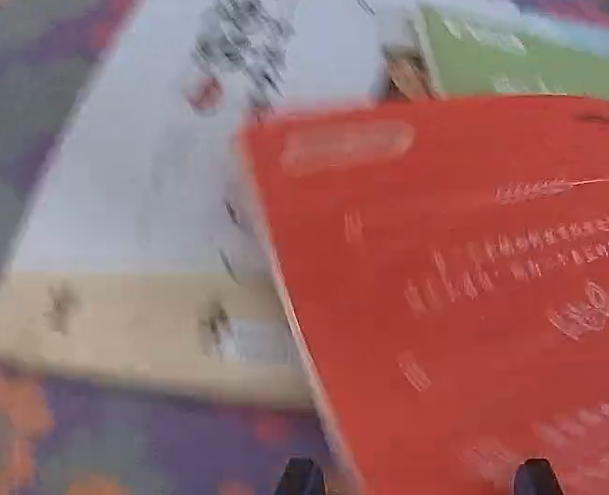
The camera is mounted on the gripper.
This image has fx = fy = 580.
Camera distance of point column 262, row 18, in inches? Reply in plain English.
8.7 inches from the camera.
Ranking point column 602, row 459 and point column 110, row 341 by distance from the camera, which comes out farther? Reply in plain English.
point column 110, row 341
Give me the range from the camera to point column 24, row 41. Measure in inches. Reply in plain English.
It's about 8.2 inches away.
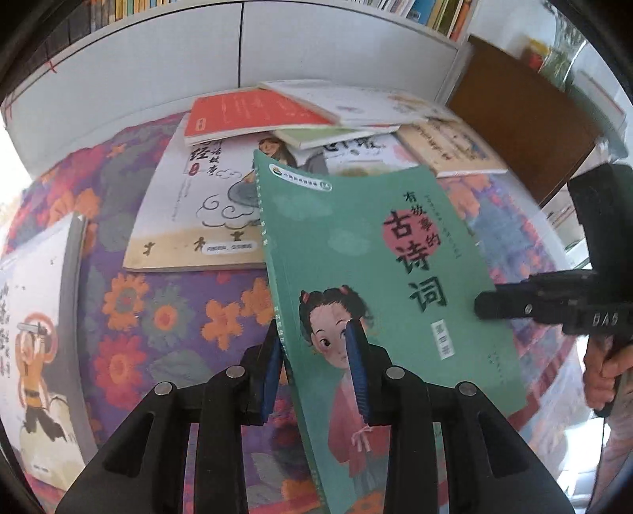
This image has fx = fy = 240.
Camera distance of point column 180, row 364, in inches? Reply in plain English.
4.7 inches from the camera.
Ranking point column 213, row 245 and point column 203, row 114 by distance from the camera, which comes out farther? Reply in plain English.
point column 203, row 114
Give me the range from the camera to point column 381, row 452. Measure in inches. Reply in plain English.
It's about 3.8 inches away.
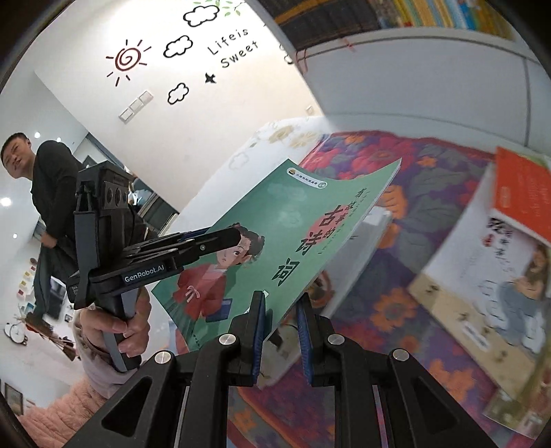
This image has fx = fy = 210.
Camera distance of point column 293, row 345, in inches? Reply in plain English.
7.5 inches from the camera.
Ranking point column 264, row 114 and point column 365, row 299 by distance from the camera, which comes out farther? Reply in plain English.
point column 264, row 114
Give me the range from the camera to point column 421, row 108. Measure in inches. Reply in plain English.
It's about 10.6 inches away.
